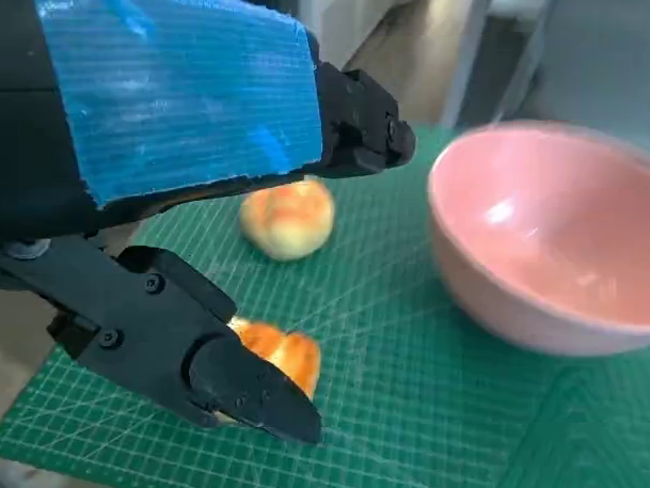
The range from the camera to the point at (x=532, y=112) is 106.8 cm.
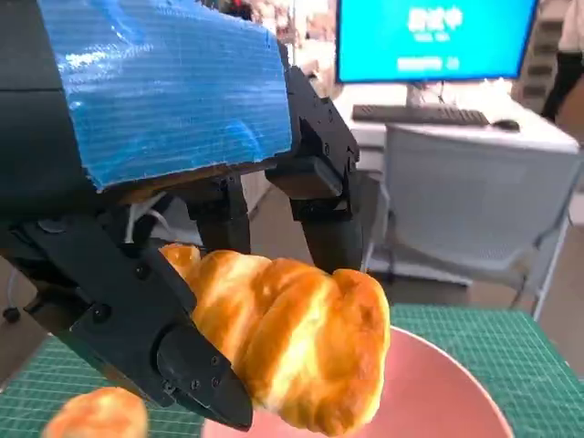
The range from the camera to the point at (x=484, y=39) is 102.6 cm.
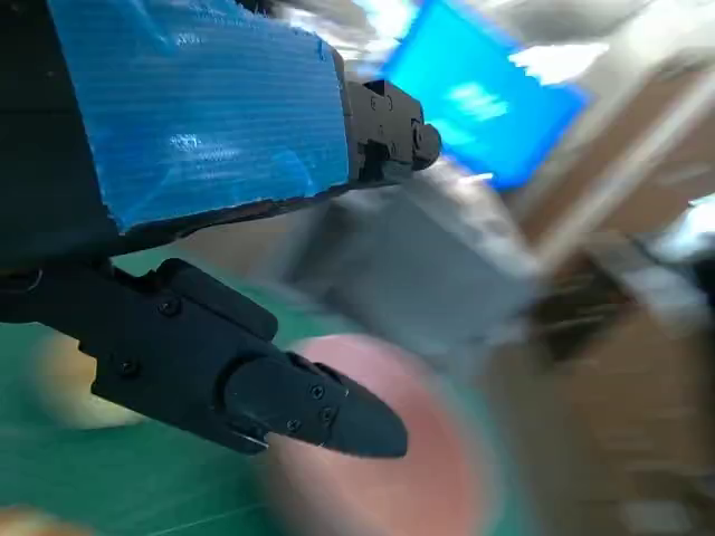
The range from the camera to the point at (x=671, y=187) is 249.7 cm.
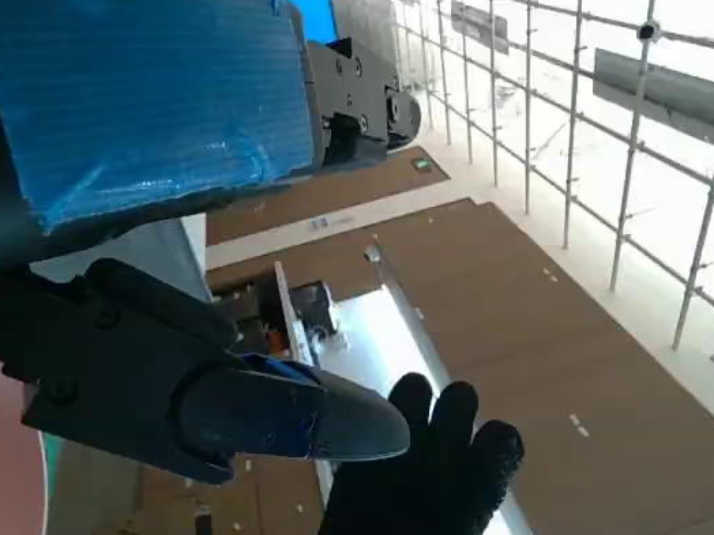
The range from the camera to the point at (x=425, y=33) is 458.0 cm.
